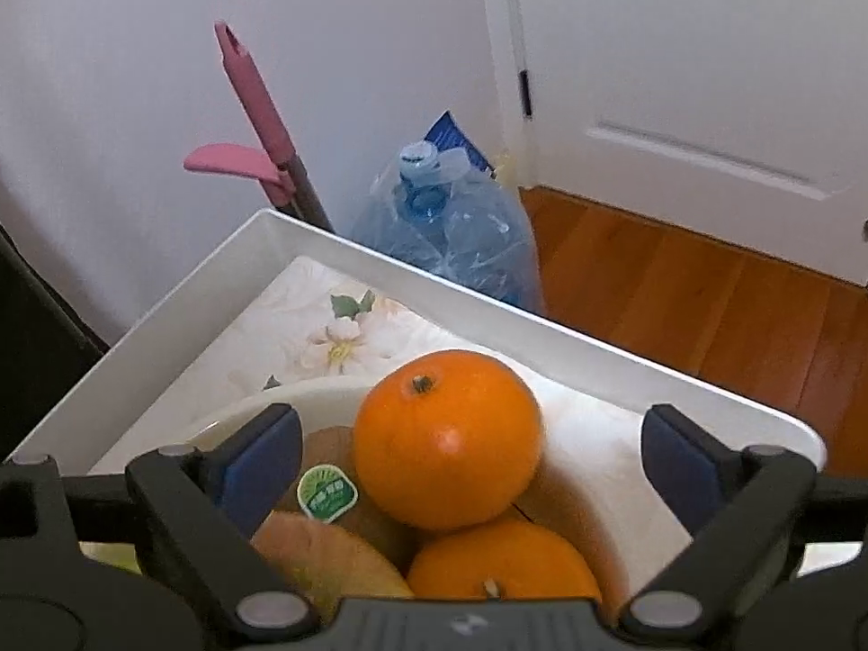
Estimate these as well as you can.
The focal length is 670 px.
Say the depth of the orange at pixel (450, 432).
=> 177 mm.
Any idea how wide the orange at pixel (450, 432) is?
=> 55 mm.
